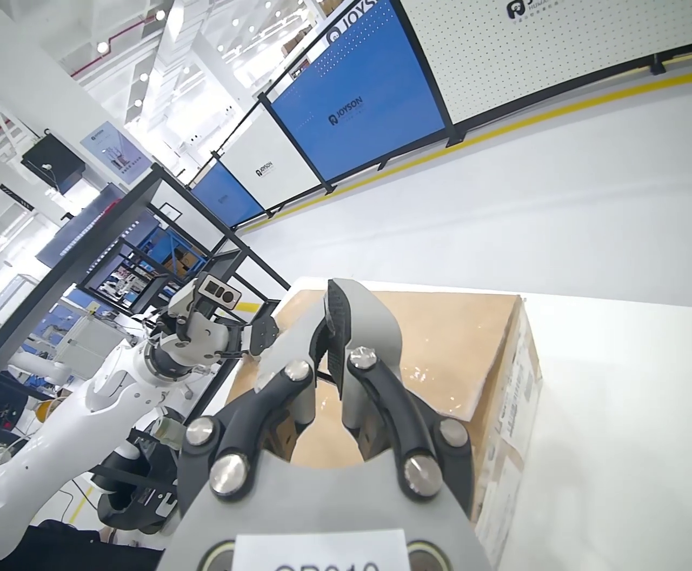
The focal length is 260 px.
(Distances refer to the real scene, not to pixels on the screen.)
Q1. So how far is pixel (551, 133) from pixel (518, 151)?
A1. 0.19 m

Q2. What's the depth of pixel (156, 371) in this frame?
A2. 0.32 m

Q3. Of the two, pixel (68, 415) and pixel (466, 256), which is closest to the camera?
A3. pixel (68, 415)

